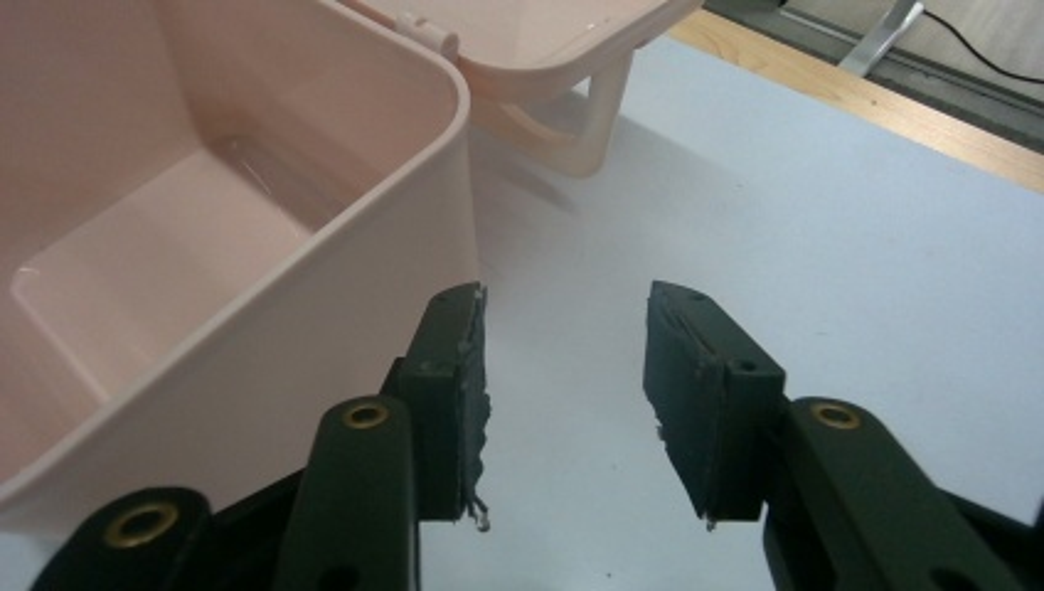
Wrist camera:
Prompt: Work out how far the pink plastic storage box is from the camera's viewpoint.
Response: 284 mm

